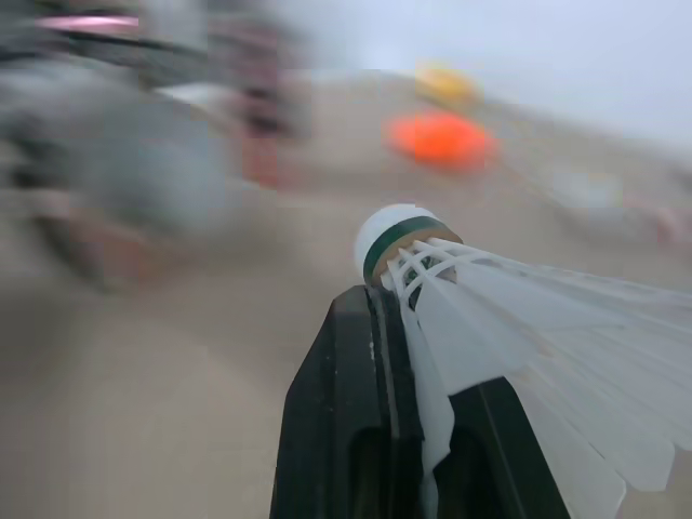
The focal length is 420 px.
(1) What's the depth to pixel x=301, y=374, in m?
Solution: 0.066 m.
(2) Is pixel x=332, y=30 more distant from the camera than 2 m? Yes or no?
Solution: No.
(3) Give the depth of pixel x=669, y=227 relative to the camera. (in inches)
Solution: 13.1 in.
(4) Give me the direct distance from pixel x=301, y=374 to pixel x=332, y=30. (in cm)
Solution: 94.4 cm.
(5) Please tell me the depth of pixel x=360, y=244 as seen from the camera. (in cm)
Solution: 10.5 cm.
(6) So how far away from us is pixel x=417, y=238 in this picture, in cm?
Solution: 9.8 cm.
